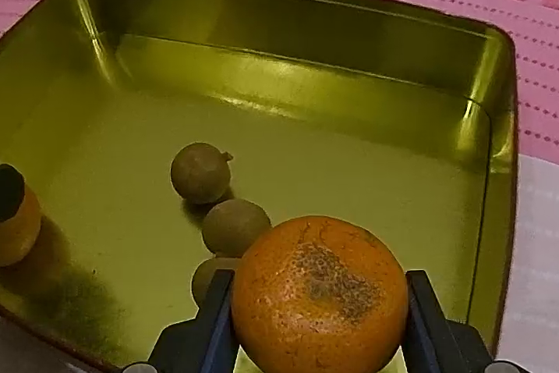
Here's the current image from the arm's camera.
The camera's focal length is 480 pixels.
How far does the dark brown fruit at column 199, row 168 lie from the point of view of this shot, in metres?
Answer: 0.180
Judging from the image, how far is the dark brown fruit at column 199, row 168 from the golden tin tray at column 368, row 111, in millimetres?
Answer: 88
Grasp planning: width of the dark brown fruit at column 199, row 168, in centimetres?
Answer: 2.4
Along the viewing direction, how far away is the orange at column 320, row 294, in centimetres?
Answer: 9.4
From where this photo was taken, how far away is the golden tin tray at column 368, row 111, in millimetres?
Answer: 227
